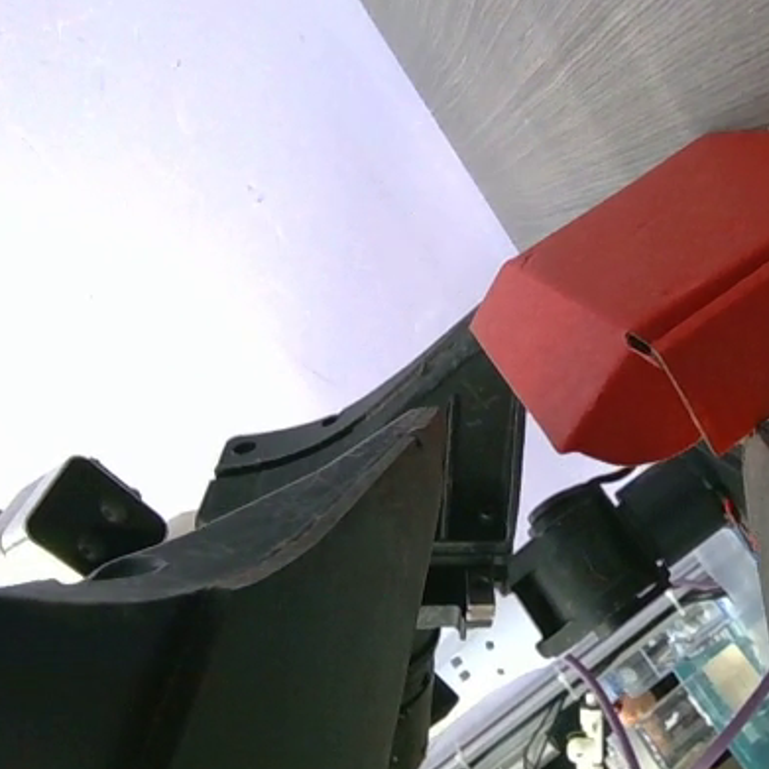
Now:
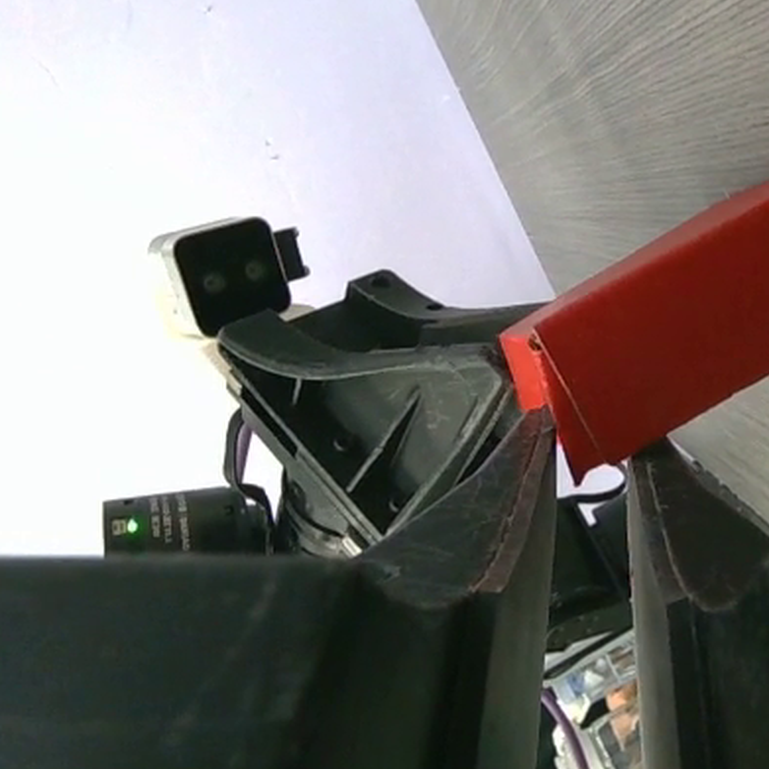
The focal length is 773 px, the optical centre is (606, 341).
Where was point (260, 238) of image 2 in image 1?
moved
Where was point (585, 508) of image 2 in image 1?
[608, 489]
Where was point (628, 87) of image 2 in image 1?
[609, 61]
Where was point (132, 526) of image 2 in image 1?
hidden
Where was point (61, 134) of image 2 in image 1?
[48, 202]
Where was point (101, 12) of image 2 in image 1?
[73, 79]
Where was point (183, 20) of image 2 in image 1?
[155, 77]
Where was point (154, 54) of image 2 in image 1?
[130, 113]
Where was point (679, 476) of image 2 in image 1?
on the gripper
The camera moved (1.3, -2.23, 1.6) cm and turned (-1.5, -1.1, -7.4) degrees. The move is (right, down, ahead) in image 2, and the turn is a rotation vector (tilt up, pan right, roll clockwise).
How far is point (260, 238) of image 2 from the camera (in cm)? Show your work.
Match in image 1: it moved, so can't triangulate
Estimated depth: about 30.8 cm
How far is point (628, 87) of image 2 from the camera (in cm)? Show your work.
Match in image 1: (609, 61)
Lens distortion: small
With the camera's turn undone = (609, 61) rotated by (1.5, 1.1, 7.4) degrees = (662, 41)
Parallax in y = 41 - 87 = -46 px
Pixels from centre = 41 - 341 = -300 px
Depth = (focal length * move down - pixels from centre * move ahead) / parallax = (773 * (-2.23) - (-300) * 1.6) / (-46) = (-1723.79 - (-480)) / (-46) = -1243.79 / (-46) = 27.0 cm
